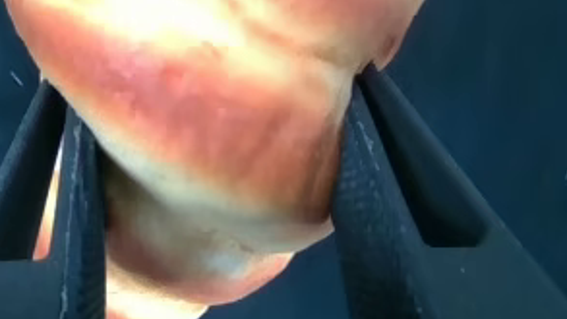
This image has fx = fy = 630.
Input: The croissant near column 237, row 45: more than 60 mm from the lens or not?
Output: yes
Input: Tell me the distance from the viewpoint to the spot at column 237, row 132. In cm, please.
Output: Approximately 9.0 cm.
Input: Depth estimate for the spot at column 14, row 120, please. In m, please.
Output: That's 0.174 m.
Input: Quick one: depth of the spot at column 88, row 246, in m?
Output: Roughly 0.087 m from the viewpoint.
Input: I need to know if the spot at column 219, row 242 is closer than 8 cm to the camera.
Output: no
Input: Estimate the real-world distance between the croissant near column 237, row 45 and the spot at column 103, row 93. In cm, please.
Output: Close to 2.1 cm.
